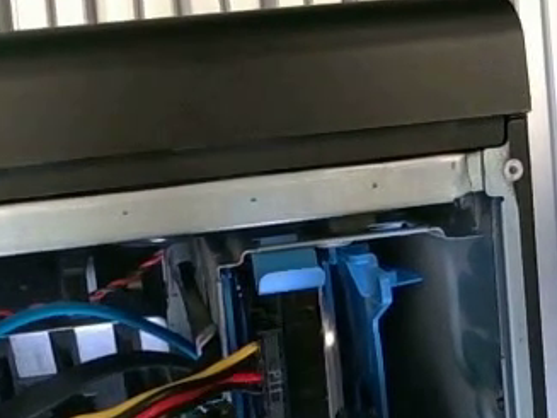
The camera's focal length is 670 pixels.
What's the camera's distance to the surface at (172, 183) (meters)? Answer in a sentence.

Measured from the camera, the surface at (172, 183) is 0.146 m away.

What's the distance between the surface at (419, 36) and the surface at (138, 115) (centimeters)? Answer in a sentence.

Taking depth into account, the surface at (419, 36) and the surface at (138, 115) are 6.6 cm apart.

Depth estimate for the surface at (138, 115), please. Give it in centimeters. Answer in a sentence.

The surface at (138, 115) lies at roughly 14.2 cm from the camera.

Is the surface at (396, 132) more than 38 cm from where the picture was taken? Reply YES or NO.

NO

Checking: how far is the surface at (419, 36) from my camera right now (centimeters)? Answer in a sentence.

The surface at (419, 36) appears at a camera distance of 15.3 cm.

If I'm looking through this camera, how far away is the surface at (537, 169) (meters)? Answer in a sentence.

The surface at (537, 169) is at a depth of 0.348 m.

